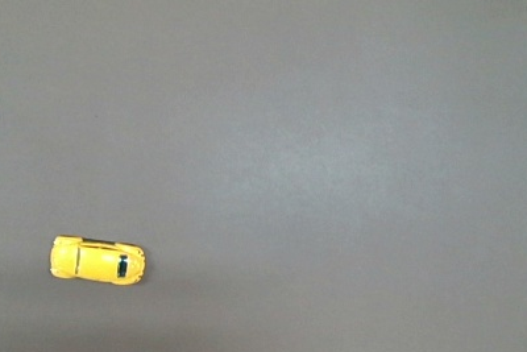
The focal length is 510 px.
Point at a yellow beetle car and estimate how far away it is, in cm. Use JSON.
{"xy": [91, 259], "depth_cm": 55.4}
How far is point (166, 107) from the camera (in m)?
0.582
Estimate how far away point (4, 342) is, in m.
0.596
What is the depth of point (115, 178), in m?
0.586
